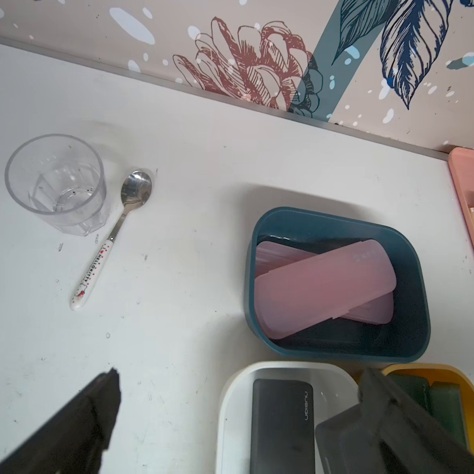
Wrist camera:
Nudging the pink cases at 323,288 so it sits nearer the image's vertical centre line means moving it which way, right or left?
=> left
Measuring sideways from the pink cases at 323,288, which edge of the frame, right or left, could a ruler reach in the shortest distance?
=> right
